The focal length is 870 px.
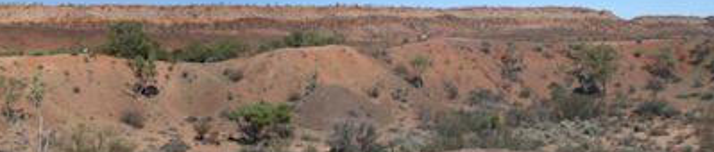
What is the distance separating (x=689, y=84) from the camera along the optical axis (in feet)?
192

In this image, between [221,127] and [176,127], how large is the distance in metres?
2.04

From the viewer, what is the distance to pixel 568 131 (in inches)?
1521

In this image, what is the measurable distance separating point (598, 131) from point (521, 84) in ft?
72.1

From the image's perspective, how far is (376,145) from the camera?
34.3 m

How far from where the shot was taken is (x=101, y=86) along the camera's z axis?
46526 mm

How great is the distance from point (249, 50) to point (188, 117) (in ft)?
53.4

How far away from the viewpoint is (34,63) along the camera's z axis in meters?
47.5

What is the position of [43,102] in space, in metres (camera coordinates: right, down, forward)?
(-14.25, 1.27, 42.41)

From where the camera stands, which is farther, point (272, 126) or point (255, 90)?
point (255, 90)

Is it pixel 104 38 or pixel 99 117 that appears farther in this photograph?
pixel 104 38

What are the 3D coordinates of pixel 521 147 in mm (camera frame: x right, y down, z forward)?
(5523, 2390, 28606)

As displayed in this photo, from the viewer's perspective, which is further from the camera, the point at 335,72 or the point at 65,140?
the point at 335,72

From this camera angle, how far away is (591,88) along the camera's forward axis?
57999mm

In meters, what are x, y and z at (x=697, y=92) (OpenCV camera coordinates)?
(22.13, 1.03, 54.42)

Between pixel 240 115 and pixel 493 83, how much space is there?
25732 millimetres

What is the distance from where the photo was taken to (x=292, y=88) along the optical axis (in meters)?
50.0

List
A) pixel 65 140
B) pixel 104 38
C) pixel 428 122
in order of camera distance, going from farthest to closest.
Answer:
pixel 104 38, pixel 428 122, pixel 65 140

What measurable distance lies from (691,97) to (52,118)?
36.0 meters

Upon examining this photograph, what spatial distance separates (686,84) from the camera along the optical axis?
59.0 metres

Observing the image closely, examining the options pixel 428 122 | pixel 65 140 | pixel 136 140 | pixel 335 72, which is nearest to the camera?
pixel 65 140

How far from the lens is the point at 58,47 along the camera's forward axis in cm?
7507

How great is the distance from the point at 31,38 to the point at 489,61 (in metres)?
39.7
